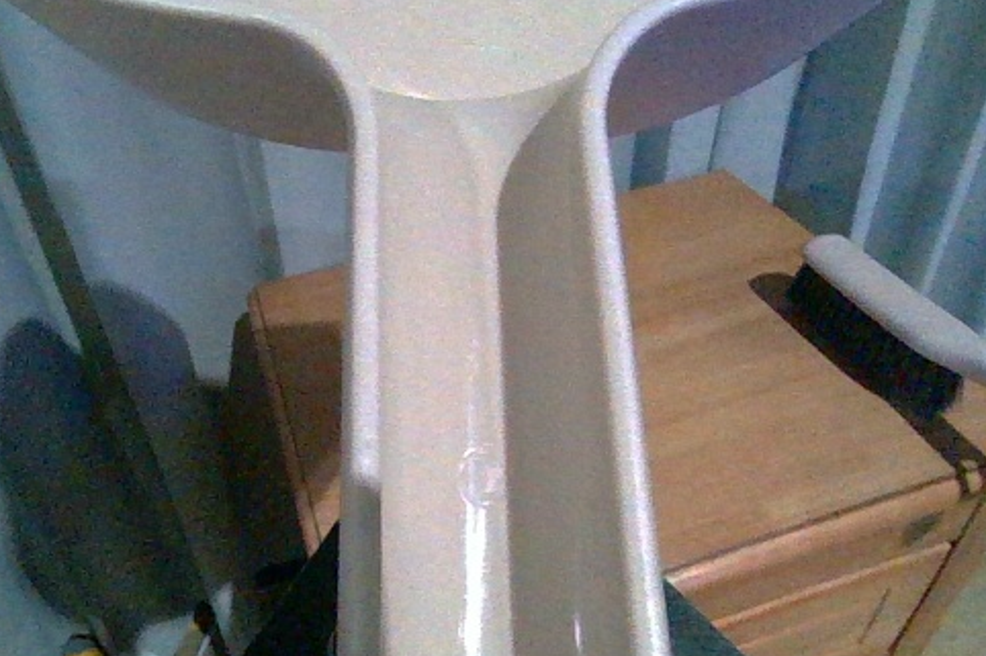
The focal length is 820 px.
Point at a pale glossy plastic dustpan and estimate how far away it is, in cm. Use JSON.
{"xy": [455, 25], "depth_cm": 17.2}
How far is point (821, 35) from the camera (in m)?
0.110
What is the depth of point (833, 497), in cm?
50.0
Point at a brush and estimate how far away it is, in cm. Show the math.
Location: (915, 354)
Opposite edges: (886, 397), (942, 311)
Apparent span = √((942 − 886)² + (397 − 311)²) = 103 px
Real span ≈ 7.0 cm
Distance from the camera = focal length × real span / apparent span = 820 × 7.0 / 103 = 55.7 cm
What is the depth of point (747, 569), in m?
0.484
